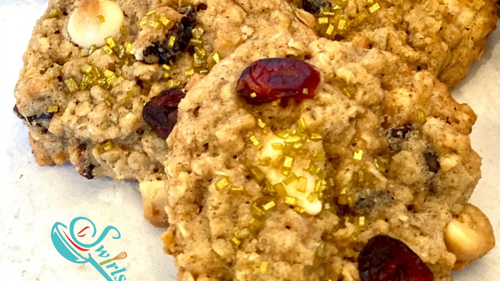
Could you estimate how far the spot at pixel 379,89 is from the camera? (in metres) 0.276 meters, roughly.
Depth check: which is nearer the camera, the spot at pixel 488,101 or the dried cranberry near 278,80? The nearer one is the dried cranberry near 278,80.
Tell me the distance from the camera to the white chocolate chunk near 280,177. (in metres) Looks like 0.261 meters.
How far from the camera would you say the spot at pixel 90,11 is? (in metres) Close to 0.294 meters.
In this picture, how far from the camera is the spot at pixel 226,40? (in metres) It's 0.285 meters away.
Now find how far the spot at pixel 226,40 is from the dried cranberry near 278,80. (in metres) My estimate is 0.026 meters.
